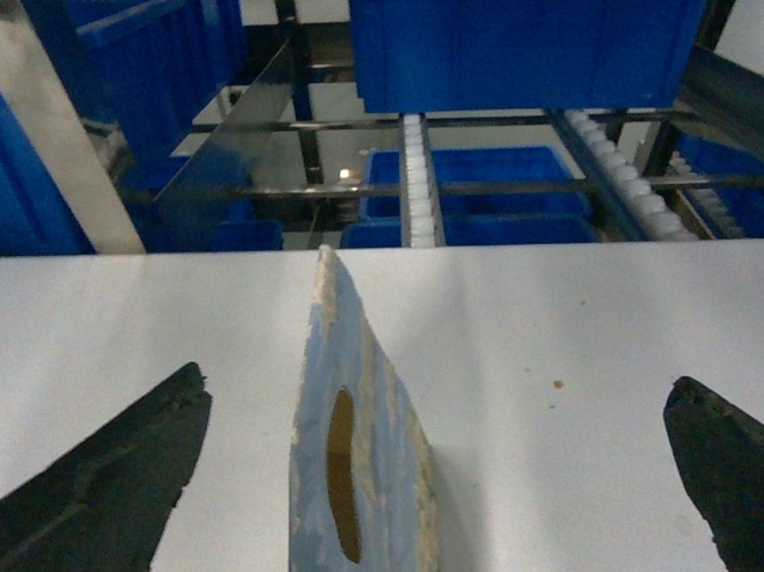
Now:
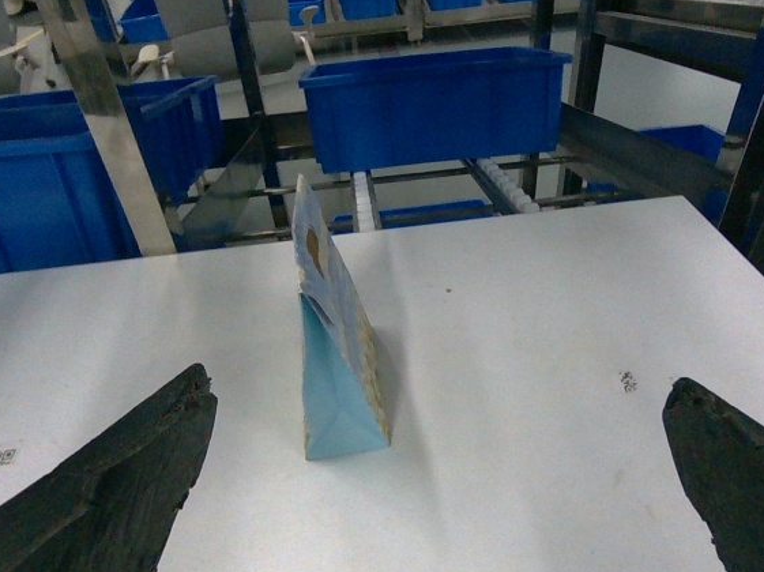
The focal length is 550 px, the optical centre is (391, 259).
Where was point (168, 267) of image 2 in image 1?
[127, 277]
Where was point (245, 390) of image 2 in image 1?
[213, 557]
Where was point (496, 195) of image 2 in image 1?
[594, 169]
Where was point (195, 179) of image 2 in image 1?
[206, 102]
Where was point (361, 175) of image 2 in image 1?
[414, 119]
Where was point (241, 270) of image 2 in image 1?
[233, 296]
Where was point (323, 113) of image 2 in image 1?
[370, 32]
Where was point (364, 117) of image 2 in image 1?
[425, 43]
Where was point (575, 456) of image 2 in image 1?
out of view
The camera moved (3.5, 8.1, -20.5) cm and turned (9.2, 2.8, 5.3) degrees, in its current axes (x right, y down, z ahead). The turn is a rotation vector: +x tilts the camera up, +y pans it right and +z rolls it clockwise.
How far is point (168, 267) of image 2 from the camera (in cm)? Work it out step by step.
Same point in image 1: (127, 277)
Lens distortion: small
With the camera's turn undone = (127, 277) rotated by (-9.2, -2.8, -5.3) degrees = (94, 395)
Parallax in y = 395 - 267 = 128 px
Pixels from centre = 395 - 259 = 136 px
Depth = (focal length * move down - pixels from centre * move ahead) / parallax = (550 * 8.1 - 136 * (-20.5)) / 128 = (4455 - (-2788)) / 128 = 7243 / 128 = 56.6 cm
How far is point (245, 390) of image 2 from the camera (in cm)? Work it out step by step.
Same point in image 1: (213, 557)
Lens distortion: small
With the camera's turn undone = (213, 557) rotated by (-9.2, -2.8, -5.3) degrees = (197, 709)
Parallax in y = 709 - 390 = 319 px
Pixels from centre = 709 - 259 = 450 px
Depth = (focal length * move down - pixels from centre * move ahead) / parallax = (550 * 8.1 - 450 * (-20.5)) / 319 = (4455 - (-9225)) / 319 = 13680 / 319 = 42.9 cm
